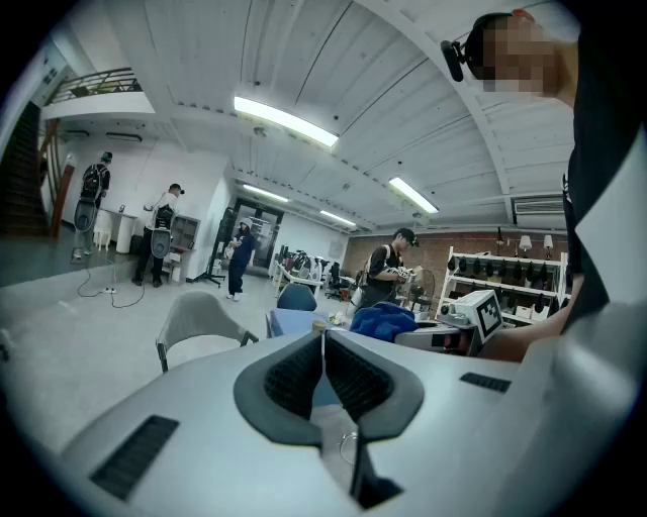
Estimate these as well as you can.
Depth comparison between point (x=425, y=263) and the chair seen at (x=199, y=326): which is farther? point (x=425, y=263)
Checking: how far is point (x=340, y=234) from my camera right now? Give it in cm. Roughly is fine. 554
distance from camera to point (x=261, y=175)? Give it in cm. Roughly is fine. 368
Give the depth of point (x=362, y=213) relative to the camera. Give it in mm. 4852
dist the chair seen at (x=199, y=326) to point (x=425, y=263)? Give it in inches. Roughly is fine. 183
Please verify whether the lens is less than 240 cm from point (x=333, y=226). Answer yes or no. no
